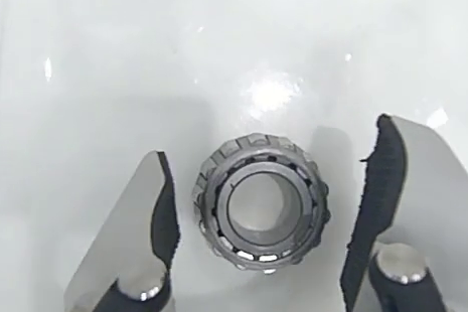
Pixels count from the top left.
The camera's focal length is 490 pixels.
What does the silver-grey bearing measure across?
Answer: 3.9 centimetres
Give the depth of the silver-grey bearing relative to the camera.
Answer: 13.9 centimetres
